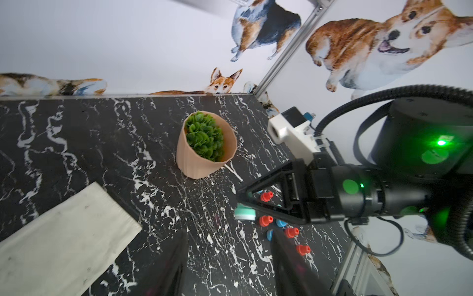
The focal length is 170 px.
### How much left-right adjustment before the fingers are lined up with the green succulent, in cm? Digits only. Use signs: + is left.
5.9

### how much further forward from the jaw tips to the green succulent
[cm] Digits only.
27.1

